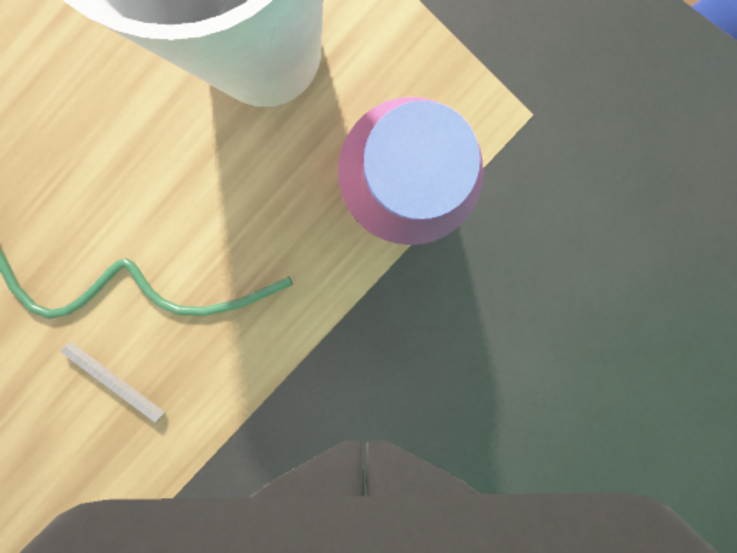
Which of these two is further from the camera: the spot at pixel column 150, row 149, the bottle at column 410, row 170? the spot at pixel column 150, row 149
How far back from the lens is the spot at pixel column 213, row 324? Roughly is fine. ~231 mm
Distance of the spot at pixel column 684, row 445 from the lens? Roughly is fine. ~240 mm
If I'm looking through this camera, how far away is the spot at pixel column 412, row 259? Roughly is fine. ~229 mm
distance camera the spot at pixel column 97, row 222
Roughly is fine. ~225 mm
